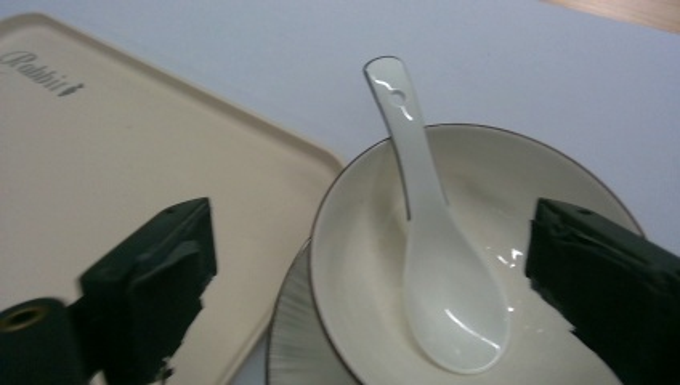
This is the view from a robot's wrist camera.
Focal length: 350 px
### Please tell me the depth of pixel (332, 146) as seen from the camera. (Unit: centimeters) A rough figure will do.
approx. 24 cm

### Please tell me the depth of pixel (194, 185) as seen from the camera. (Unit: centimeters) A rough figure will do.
approx. 22 cm

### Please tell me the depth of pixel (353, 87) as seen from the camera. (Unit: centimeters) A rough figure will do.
approx. 26 cm

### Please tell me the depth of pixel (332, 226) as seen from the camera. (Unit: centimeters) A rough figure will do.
approx. 13 cm

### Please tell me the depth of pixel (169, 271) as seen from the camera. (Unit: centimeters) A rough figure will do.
approx. 7 cm

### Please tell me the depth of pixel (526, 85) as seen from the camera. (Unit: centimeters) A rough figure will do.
approx. 25 cm

